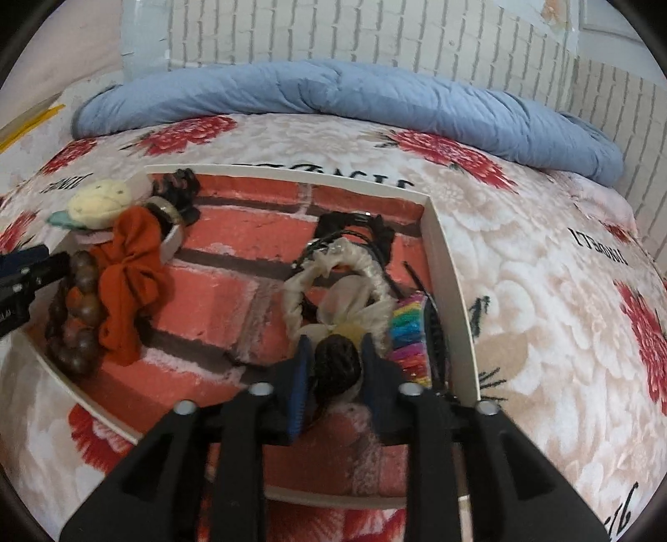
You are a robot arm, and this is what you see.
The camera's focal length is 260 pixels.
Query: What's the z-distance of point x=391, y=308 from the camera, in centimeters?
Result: 13.8 cm
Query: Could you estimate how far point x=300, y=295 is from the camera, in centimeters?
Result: 14.5 cm
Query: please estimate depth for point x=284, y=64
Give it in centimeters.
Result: 49.6 cm
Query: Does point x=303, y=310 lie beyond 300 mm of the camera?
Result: No
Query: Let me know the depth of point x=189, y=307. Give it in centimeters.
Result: 15.1 cm
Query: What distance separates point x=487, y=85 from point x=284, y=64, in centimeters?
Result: 82.6 cm
